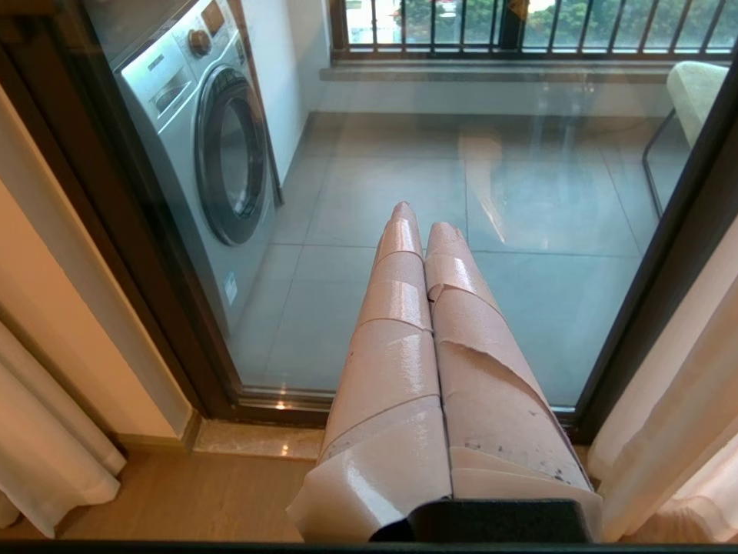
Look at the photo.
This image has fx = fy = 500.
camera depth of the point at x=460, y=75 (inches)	25.6
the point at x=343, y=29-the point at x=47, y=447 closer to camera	point at x=343, y=29
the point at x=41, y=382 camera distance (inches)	41.3
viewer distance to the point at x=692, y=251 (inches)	30.0
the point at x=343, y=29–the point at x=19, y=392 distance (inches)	36.5
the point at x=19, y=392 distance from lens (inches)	38.9
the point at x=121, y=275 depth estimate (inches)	37.6
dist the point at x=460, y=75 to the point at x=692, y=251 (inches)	18.2
